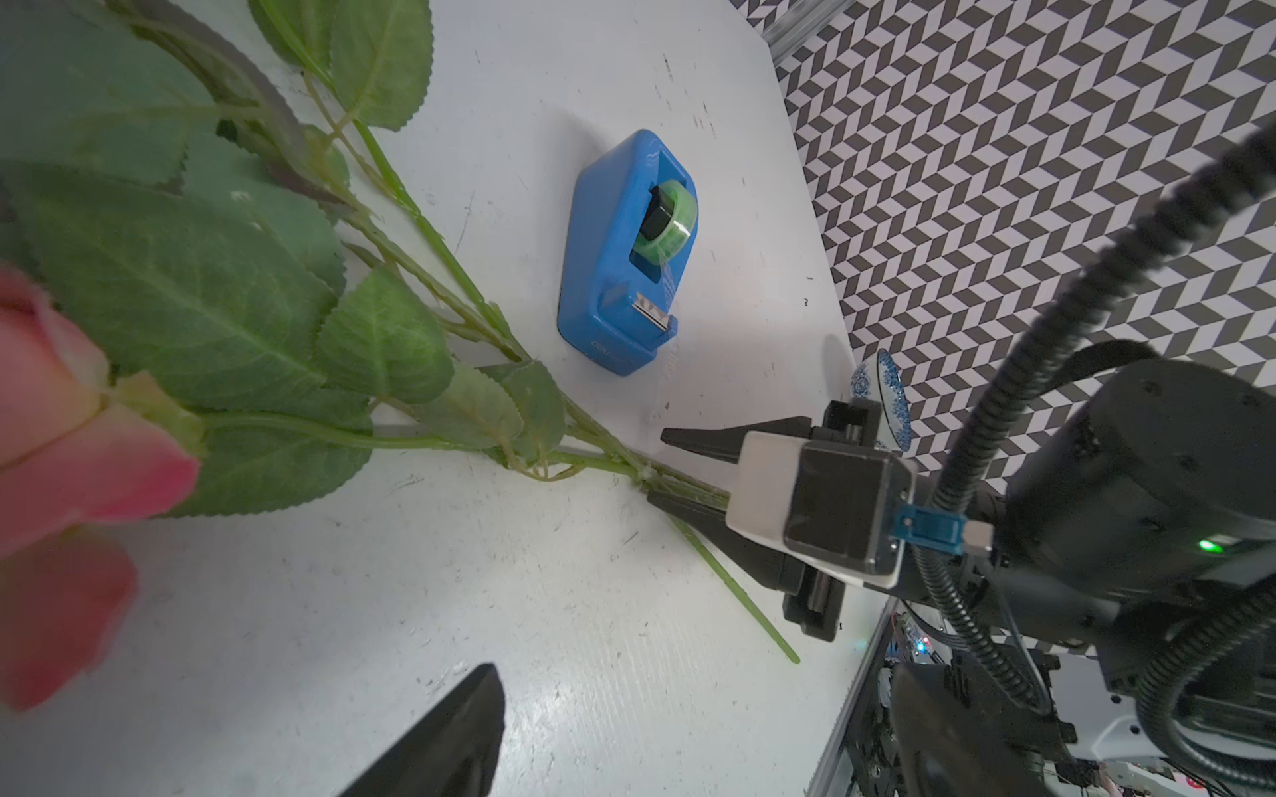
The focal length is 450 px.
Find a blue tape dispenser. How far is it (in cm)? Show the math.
Position in the image: (635, 208)
Edge pixels: (567, 239), (685, 263)
Size in the image = √((685 - 567)² + (263 - 239)²) = 120 px
Actual size ≈ 6.5 cm
Distance = focal length × actual size / size in the image = 450 × 6.5 / 120 = 24.4 cm
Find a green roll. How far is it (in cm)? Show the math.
Position in the image: (675, 206)
Edge pixels: (654, 264), (682, 185)
Size in the image = √((682 - 654)² + (264 - 185)²) = 84 px
Actual size ≈ 4.2 cm
Distance = focal length × actual size / size in the image = 450 × 4.2 / 84 = 22.5 cm
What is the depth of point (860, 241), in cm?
63.9
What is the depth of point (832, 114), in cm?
63.5
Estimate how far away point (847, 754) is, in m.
0.369
